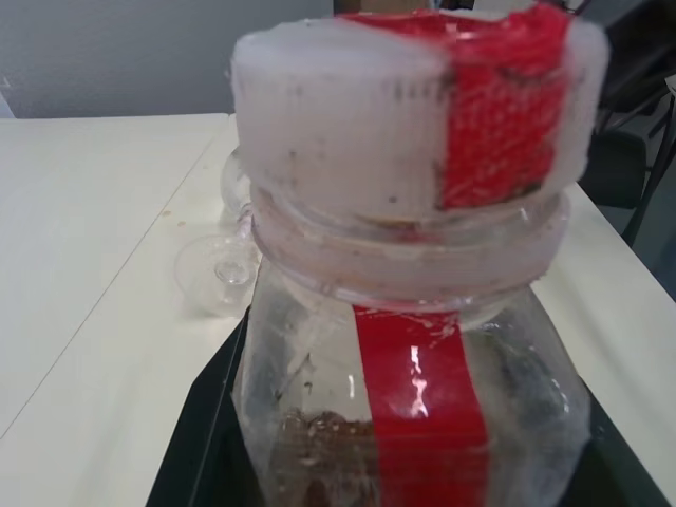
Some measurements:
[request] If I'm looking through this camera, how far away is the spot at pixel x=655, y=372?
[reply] The depth is 26.3cm.
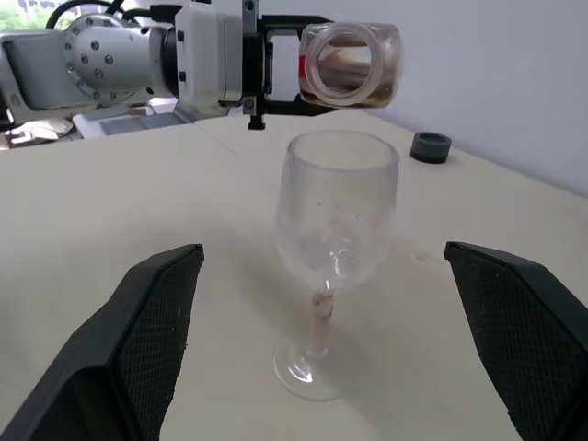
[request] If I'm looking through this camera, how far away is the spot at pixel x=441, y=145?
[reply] The depth is 59.0cm.
